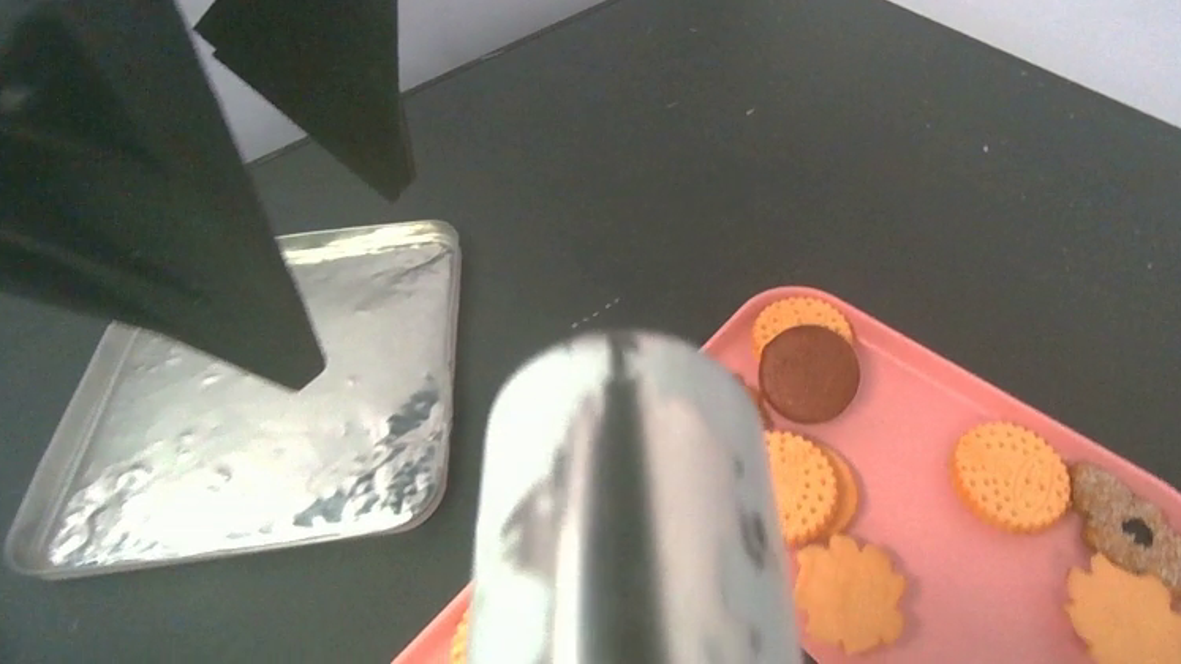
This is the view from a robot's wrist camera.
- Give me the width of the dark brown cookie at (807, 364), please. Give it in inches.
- Around 1.7in, I'd say.
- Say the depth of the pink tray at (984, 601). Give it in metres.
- Looks like 0.260m.
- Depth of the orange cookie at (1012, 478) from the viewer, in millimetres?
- It's about 281mm away.
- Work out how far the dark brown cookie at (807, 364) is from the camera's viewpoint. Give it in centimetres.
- Roughly 30.5cm from the viewpoint.
